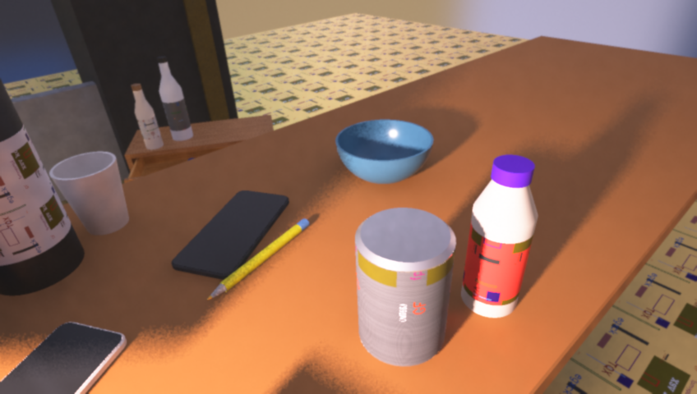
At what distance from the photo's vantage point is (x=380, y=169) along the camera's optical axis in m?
0.53

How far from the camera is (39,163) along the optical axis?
1.368 feet

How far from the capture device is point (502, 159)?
33.3cm

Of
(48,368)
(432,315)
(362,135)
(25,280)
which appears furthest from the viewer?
(362,135)

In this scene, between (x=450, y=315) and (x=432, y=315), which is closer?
(x=432, y=315)

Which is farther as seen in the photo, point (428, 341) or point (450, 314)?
point (450, 314)

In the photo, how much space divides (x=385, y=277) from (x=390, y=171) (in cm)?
26.1

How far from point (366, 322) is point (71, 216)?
0.44 m

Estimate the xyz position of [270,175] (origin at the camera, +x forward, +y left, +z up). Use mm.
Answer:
(620, 113, 32)

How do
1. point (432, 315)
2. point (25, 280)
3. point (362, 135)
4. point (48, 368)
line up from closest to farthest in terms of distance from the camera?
point (432, 315)
point (48, 368)
point (25, 280)
point (362, 135)

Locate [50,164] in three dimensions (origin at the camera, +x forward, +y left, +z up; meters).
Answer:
(2.004, 1.403, 0.153)

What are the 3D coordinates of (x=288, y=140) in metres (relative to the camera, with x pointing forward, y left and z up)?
(0.717, 0.100, 0.095)

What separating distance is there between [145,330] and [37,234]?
150 millimetres

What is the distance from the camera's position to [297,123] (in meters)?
0.78

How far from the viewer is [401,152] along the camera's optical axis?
63.2 cm

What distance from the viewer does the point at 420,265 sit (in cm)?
28.6

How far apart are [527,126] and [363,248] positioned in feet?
1.76

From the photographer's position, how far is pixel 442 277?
299mm

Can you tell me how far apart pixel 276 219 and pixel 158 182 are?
21.5 centimetres

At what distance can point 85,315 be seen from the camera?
1.328 ft

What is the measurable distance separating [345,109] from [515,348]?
1.892 ft
